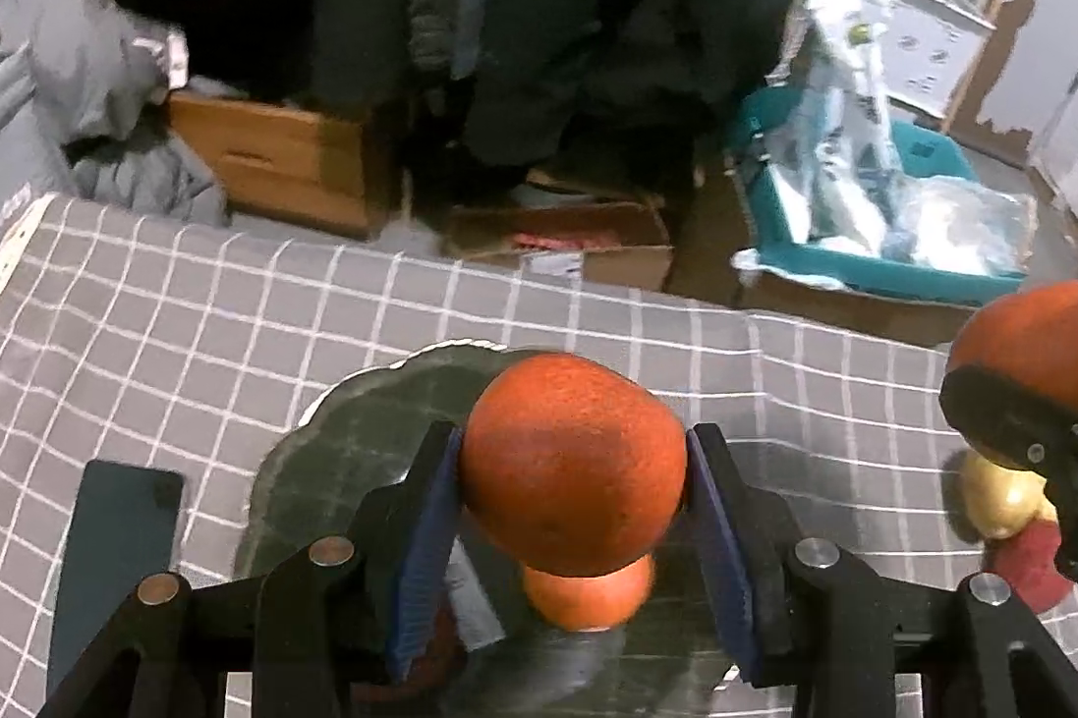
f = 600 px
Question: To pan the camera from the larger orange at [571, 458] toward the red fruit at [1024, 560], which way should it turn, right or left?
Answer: Right

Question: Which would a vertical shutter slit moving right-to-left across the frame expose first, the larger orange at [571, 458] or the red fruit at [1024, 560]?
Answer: The red fruit

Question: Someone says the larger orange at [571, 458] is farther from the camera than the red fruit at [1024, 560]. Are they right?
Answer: No

